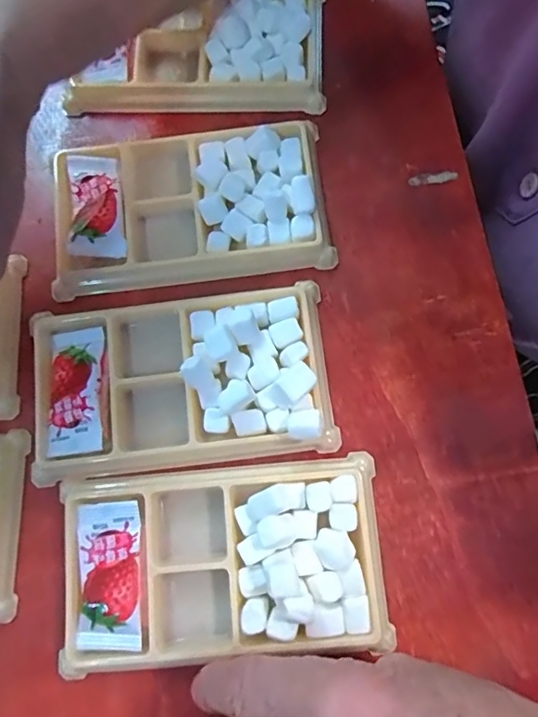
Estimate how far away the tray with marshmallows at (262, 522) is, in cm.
21.2
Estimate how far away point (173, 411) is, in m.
0.221
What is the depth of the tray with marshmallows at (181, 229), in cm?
25.1
